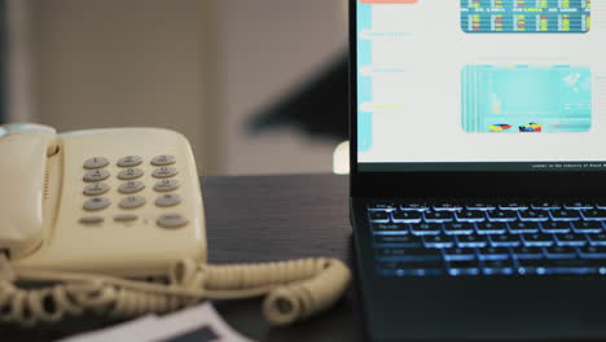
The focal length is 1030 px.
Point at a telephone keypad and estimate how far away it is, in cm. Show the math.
Position in the image: (132, 189)
Opposite edges: (86, 185), (181, 197)
Apparent size = sqrt((181 - 86)^2 + (197 - 185)^2) = 96 px
Actual size: about 6.3 cm
Distance = focal length * actual size / apparent size = 1030 * 6.3 / 96 = 67.6 cm
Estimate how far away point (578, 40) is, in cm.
73.2
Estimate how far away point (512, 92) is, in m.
0.726
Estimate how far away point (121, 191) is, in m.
0.661
